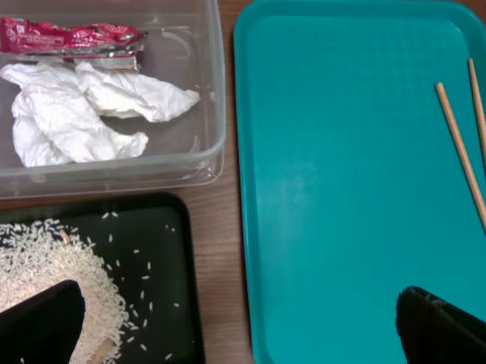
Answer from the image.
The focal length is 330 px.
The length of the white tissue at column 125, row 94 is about 0.099 m.
